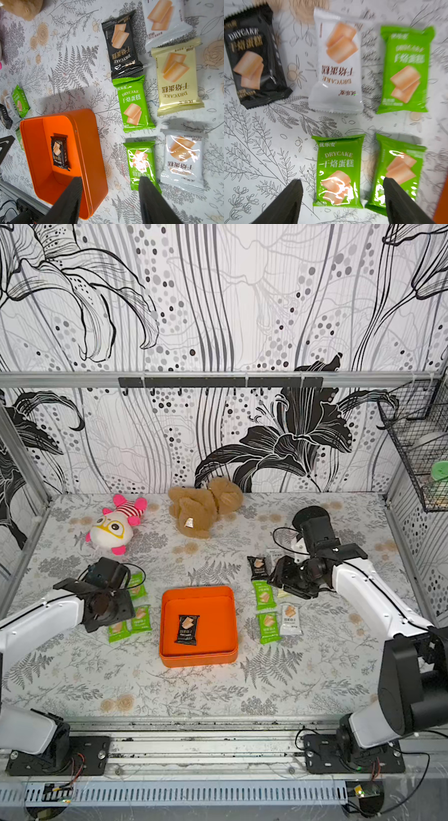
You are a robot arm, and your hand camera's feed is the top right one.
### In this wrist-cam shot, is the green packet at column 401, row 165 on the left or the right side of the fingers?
Right, I think.

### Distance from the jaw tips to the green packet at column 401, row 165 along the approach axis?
About 29 millimeters, forward only.

